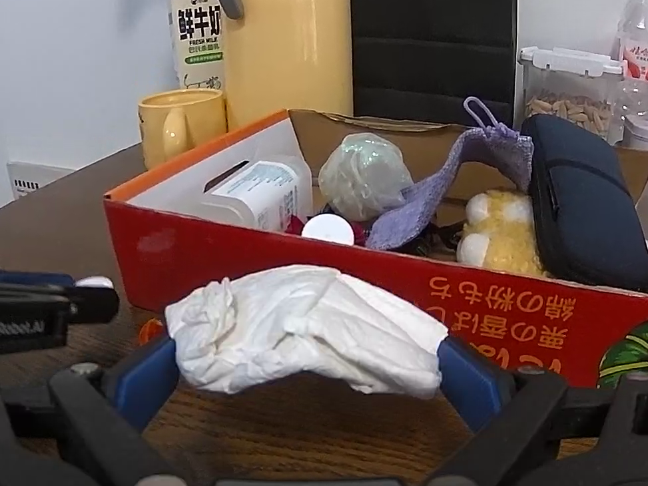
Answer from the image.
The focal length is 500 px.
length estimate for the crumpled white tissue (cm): 8.0
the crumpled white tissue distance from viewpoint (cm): 13.1
